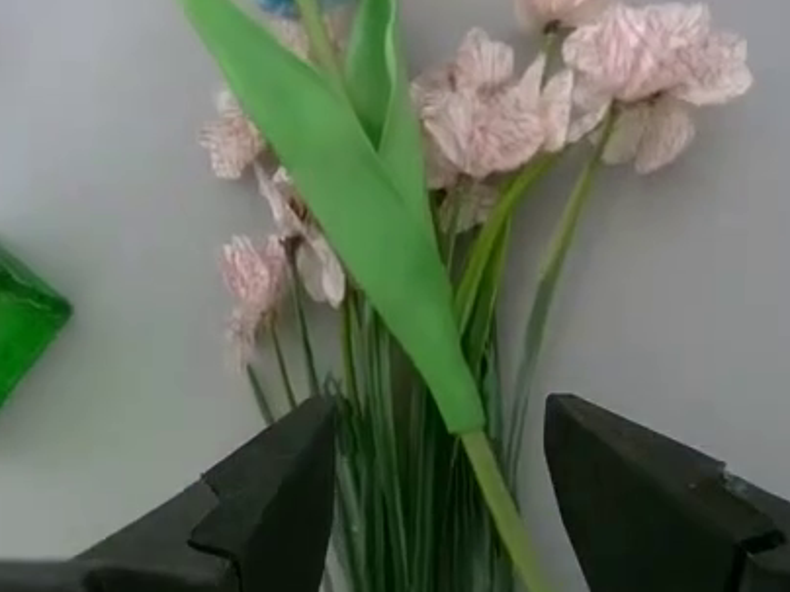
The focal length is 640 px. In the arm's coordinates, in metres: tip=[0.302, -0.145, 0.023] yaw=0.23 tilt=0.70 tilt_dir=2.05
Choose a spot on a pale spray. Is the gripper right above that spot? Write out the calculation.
Pale spray: at (489, 127)
Where the gripper would land: (445, 441)
Offset right in the image ≈ 0.013 m
Offset up in the image ≈ 0.067 m
Image right, in the arm's axes = (cos(yaw), sin(yaw)) = (cos(0.23), sin(0.23)) = (0.974, 0.228)
Image up, in the arm's axes = (-sin(yaw), cos(yaw)) = (-0.228, 0.974)
Move = offset right × image right + offset up × image up = 0.013 × (0.974, 0.228) + 0.067 × (-0.228, 0.974) = (-0.003, 0.068) m
Target = tip + move = (0.302, -0.145) + (-0.003, 0.068) = (0.299, -0.077) m
Length of the move = √((-0.003)² + 0.068²) = 0.068 m
Lined up (within 0.02 m)? 0.068 ≥ 0.02, so no
